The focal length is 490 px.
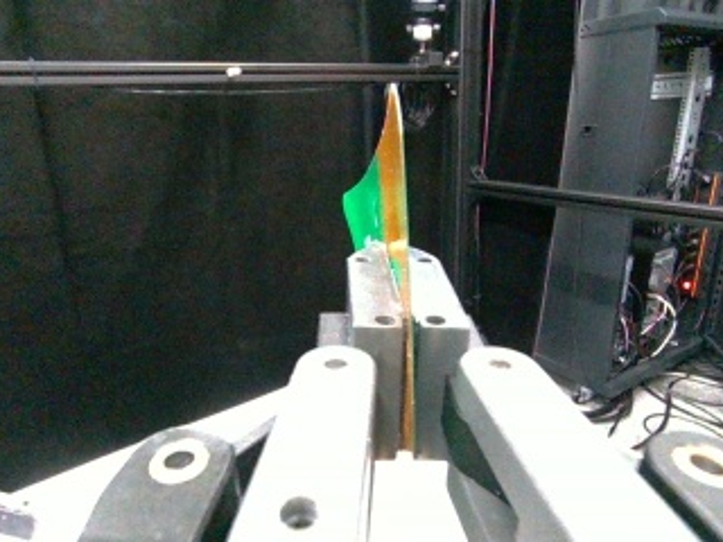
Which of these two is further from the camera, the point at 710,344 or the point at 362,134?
the point at 710,344

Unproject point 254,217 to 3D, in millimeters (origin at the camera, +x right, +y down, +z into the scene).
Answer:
(-255, -126, 1161)

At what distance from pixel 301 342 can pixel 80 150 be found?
693 mm

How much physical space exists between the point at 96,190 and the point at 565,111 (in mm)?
1118

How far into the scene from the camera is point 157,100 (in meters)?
0.977

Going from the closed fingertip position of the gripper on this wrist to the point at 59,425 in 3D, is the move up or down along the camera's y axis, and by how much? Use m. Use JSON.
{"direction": "down", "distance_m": 0.318}

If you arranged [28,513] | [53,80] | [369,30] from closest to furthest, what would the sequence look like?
[28,513]
[53,80]
[369,30]

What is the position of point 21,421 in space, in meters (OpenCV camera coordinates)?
(-0.683, 0.302, 0.960)

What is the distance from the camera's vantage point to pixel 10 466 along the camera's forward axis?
96.4cm

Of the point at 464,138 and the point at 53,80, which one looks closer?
the point at 53,80

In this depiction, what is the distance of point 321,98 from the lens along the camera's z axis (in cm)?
118.8

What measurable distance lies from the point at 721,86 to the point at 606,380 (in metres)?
1.053

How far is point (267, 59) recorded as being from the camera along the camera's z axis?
106.0 centimetres

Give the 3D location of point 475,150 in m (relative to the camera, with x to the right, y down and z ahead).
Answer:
(0.316, -0.335, 1.371)

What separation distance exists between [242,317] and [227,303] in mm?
56

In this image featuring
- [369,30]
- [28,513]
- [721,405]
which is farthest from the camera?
[721,405]

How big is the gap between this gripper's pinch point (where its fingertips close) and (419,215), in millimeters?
1341

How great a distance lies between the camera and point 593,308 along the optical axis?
60.57 inches

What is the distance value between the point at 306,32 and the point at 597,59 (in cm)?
81.3

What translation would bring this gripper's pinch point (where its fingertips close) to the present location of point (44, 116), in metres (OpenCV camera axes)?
(-0.585, -0.289, 0.760)

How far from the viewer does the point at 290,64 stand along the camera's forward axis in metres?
1.022

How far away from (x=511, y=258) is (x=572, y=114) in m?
0.427

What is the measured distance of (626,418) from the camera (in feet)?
5.217

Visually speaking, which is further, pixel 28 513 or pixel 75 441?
pixel 75 441

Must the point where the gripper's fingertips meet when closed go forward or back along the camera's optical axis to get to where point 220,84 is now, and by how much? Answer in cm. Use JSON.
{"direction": "forward", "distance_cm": 86.3}

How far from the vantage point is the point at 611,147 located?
1.381m

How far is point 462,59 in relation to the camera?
4.148 ft
